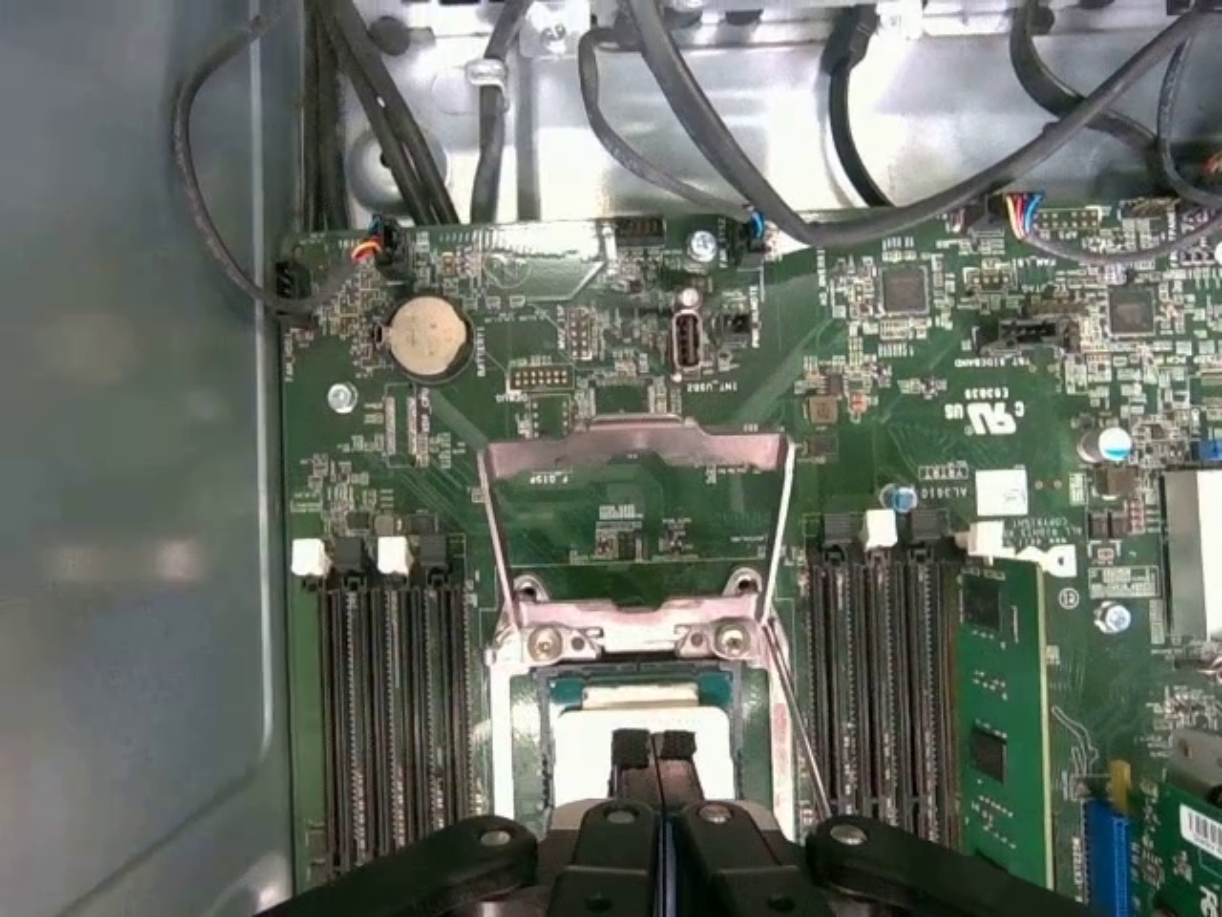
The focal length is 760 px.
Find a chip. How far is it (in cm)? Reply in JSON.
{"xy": [1131, 304], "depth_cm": 19.2}
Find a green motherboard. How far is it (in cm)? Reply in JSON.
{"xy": [875, 621], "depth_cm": 18.9}
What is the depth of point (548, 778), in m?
0.188
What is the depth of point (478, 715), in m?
0.192
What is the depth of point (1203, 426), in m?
0.192
